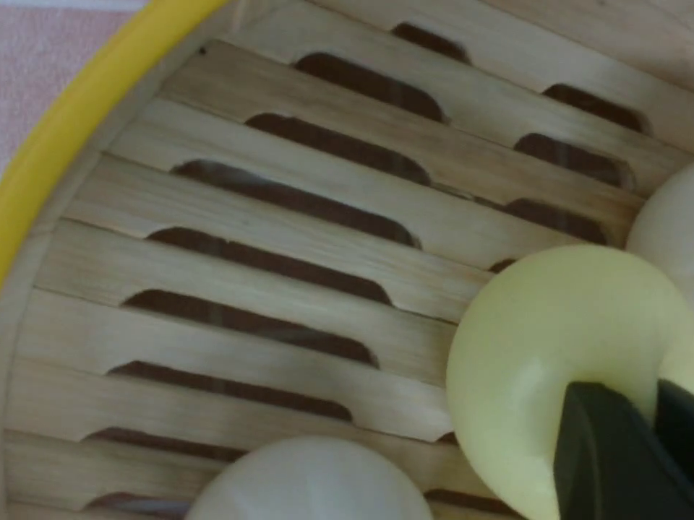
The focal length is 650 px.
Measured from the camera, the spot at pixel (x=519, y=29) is 15 centimeters away.
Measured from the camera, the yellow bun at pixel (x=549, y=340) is 11 centimeters away.
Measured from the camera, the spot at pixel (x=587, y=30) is 15 centimeters away.
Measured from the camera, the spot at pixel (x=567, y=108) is 15 centimeters away.
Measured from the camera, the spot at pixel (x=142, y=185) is 13 centimeters away.
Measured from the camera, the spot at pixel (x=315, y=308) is 14 centimeters away.
